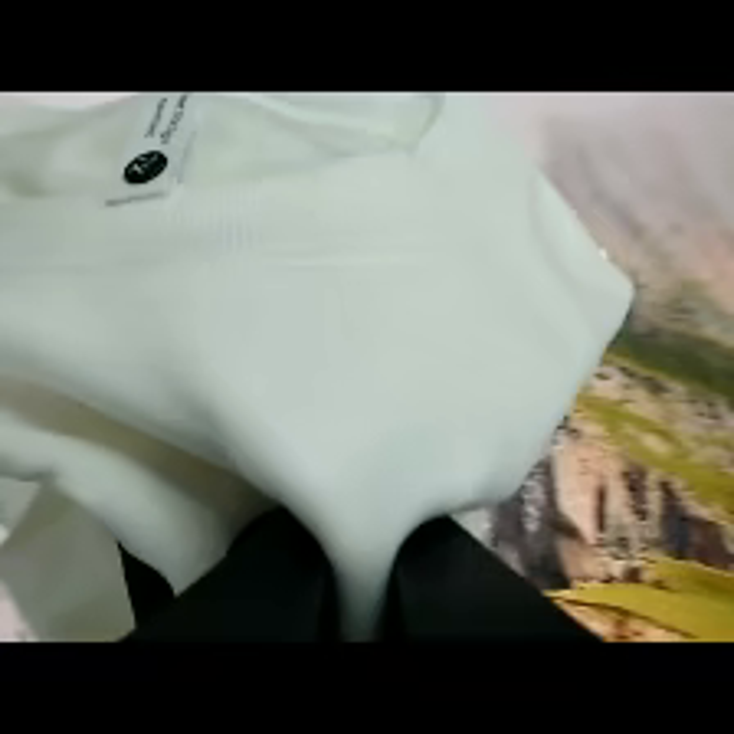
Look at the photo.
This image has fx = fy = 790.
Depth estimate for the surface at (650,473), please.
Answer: Looks like 18.9 inches.
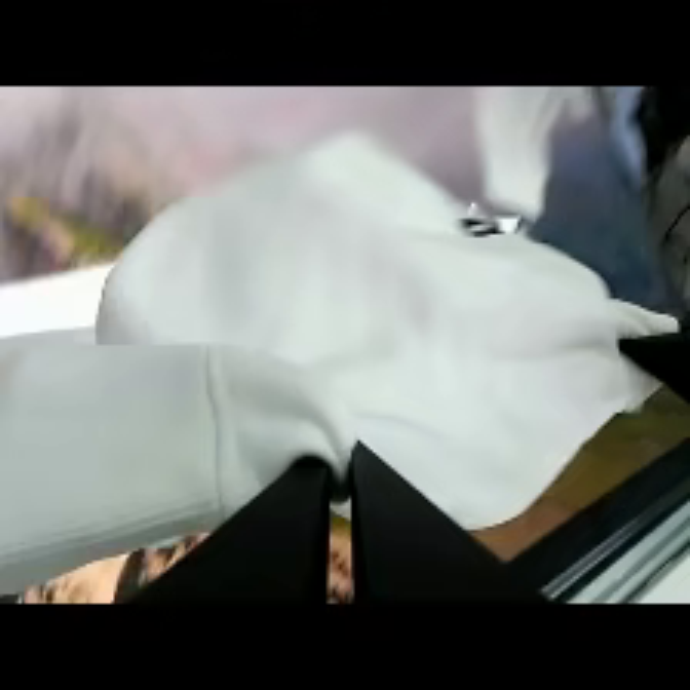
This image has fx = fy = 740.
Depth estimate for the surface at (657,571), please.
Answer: Looks like 30.7 inches.
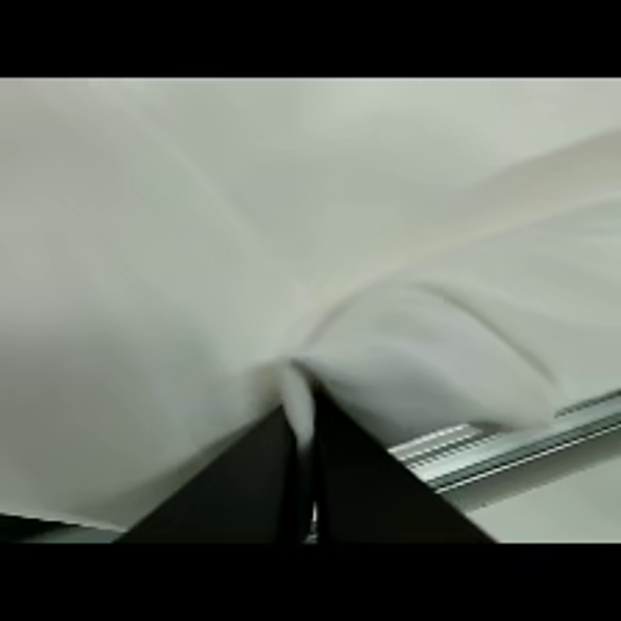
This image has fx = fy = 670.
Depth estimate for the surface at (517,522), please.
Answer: Looks like 9.5 inches.
